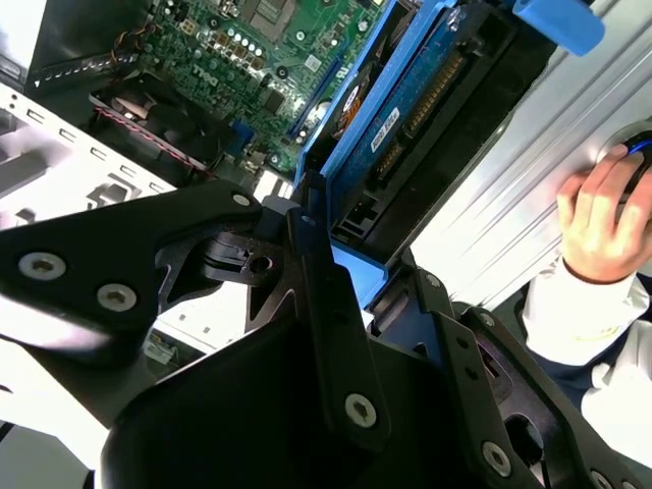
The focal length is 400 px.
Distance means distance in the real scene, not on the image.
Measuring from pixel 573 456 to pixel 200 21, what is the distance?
413 mm

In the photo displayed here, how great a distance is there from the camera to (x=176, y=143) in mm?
302

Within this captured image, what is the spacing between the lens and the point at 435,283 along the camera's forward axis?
0.128 meters

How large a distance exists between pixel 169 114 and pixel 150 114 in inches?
0.62

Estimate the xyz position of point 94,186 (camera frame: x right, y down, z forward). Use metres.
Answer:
(-0.273, -0.066, 0.475)

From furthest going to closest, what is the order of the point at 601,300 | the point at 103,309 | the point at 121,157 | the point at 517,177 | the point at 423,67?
the point at 601,300, the point at 517,177, the point at 121,157, the point at 423,67, the point at 103,309

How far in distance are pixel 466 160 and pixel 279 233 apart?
5.9 centimetres

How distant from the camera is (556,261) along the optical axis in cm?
52.0

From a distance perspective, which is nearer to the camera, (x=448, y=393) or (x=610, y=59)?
(x=448, y=393)

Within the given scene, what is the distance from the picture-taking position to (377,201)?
0.425 feet

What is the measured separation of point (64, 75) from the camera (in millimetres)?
303

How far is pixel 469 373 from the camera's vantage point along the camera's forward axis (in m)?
0.088

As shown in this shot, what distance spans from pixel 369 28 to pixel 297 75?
3.08 inches

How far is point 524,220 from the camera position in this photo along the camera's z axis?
470mm

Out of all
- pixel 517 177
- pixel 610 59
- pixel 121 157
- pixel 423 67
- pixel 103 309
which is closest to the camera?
pixel 103 309

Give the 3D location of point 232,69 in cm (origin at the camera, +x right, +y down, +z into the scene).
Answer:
(-8.9, -16.7, 38.8)

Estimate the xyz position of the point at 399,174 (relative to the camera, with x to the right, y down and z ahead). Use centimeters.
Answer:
(2.3, -2.1, 12.5)

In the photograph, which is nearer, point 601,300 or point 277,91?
point 277,91

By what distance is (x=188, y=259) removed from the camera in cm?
9.9

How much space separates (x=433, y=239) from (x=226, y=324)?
0.316 meters

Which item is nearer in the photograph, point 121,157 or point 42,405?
point 42,405

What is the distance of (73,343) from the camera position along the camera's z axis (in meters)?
0.062

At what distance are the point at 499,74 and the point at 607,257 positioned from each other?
1.321 ft
